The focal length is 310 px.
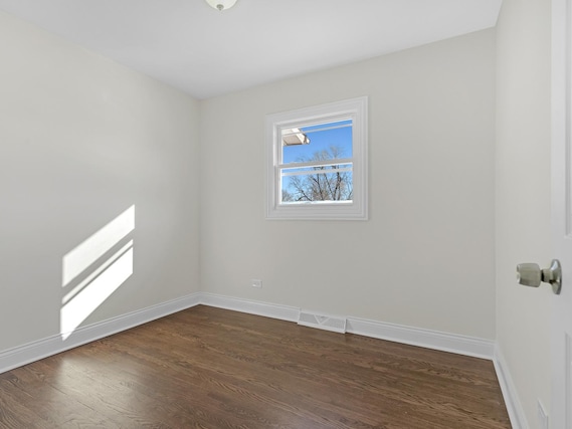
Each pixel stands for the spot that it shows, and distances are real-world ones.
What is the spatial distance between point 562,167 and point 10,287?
3157mm

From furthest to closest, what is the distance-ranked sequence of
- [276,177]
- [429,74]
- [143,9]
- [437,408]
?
[276,177], [429,74], [143,9], [437,408]

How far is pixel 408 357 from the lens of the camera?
8.35ft

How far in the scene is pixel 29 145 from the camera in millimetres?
2353

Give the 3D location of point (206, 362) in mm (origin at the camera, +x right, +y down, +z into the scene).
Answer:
(-623, 1153, 2400)

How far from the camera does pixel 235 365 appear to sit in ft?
7.75

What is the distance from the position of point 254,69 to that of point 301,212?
1.58 m

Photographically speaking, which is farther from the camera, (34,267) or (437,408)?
(34,267)

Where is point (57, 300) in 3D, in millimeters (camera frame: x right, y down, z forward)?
(-1924, 728, 2537)

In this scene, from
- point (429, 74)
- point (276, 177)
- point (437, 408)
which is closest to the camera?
point (437, 408)

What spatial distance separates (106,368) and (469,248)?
119 inches

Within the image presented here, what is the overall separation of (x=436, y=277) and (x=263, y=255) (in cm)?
177

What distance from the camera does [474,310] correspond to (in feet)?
8.58

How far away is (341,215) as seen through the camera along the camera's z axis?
3.14 metres

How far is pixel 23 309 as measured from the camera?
2.32 m

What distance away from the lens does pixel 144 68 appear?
318 cm

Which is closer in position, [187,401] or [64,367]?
[187,401]

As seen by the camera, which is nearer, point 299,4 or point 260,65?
point 299,4

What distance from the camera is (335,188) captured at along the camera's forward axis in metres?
3.30

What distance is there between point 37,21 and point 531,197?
3533mm

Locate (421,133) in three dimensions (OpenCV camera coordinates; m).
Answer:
(1.20, -0.72, 2.81)

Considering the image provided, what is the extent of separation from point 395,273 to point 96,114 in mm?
3163

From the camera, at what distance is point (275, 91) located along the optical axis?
3537mm
